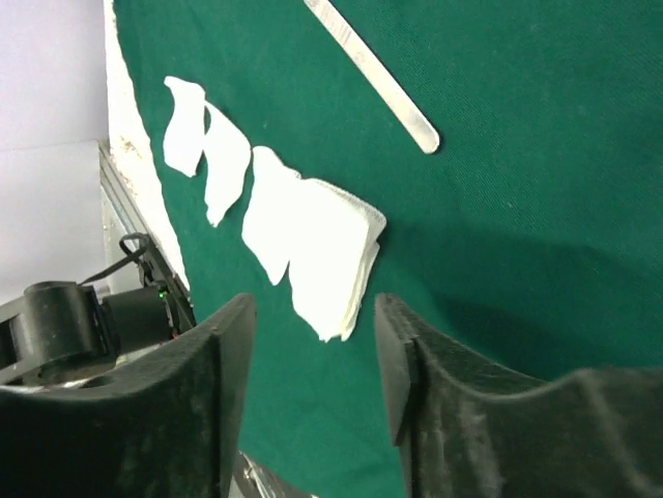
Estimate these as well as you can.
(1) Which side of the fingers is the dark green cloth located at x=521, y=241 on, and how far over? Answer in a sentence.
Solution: Seen from the wrist camera, the dark green cloth located at x=521, y=241 is offset from the fingertips by 0.067 m to the right.
